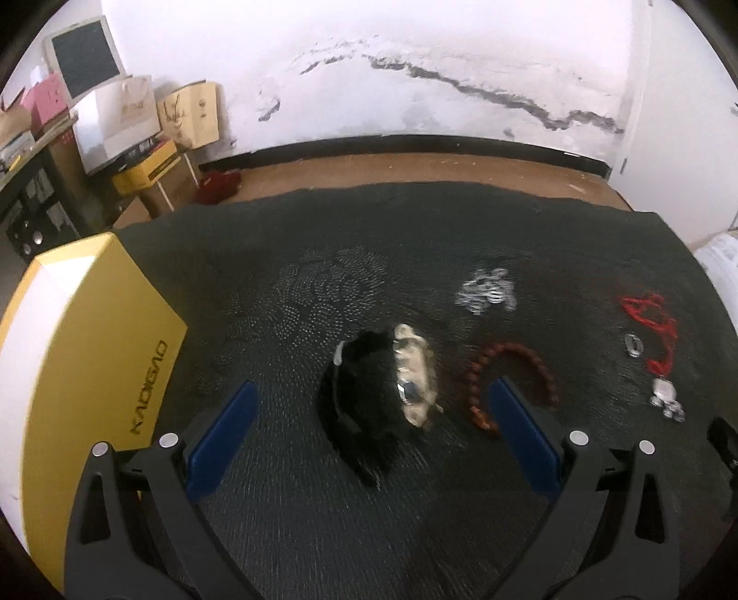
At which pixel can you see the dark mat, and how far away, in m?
[323,531], 0.115 m

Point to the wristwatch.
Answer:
(392, 393)

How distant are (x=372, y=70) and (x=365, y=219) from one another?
3.864ft

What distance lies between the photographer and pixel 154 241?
29.0 centimetres

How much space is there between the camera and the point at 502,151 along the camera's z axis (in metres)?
1.229

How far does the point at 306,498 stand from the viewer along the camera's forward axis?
0.127 metres

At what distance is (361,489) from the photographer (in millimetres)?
130

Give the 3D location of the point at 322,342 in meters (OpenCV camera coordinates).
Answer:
(-0.032, 0.029, 0.189)

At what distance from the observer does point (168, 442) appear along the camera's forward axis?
2.39 inches

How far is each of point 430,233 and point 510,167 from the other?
130.2 cm

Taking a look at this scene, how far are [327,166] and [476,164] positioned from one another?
28.91 inches

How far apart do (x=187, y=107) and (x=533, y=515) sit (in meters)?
1.591

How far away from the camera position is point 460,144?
123.2 cm

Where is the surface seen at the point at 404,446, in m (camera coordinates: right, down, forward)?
(0.019, 0.083, 0.144)

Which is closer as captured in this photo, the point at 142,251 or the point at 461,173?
the point at 142,251

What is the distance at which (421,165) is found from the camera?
1213 millimetres

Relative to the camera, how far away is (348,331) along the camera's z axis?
193 millimetres

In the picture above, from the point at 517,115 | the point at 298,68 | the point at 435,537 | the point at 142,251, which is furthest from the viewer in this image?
the point at 517,115

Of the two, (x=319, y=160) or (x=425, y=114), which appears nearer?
(x=425, y=114)
